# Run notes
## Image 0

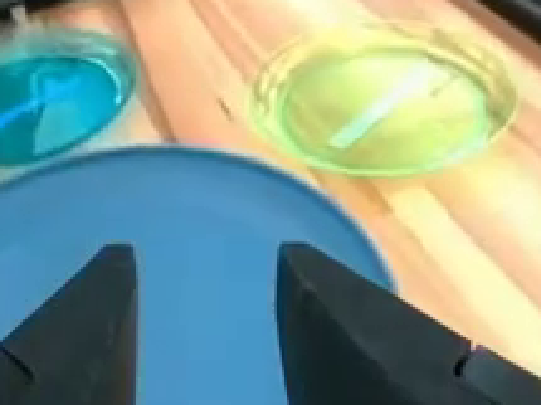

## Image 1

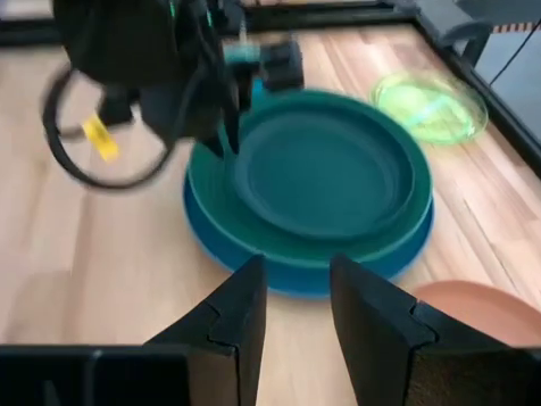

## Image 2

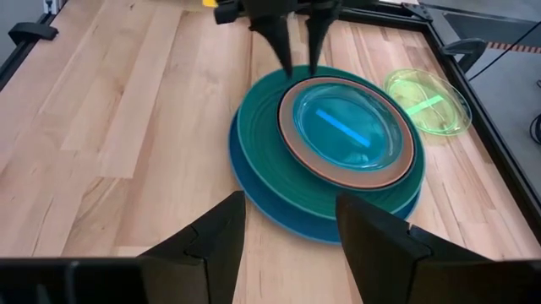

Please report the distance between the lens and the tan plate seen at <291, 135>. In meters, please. 0.34 m.
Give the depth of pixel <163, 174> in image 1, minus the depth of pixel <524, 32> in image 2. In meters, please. -1.97 m.
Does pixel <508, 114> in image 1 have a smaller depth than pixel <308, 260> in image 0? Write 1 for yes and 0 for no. 0
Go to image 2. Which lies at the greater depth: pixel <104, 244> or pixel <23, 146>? Pixel <23, 146>.
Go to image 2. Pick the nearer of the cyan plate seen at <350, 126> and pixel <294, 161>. Pixel <294, 161>.
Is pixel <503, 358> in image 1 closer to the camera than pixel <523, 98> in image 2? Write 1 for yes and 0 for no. 1
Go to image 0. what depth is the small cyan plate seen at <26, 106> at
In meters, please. 0.53 m.
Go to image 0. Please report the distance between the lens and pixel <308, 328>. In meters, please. 0.09 m.
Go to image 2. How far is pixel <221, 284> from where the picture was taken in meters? 0.07 m.
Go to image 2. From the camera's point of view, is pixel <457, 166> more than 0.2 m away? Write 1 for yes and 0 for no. 1
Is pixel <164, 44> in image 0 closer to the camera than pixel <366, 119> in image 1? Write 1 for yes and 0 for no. 0
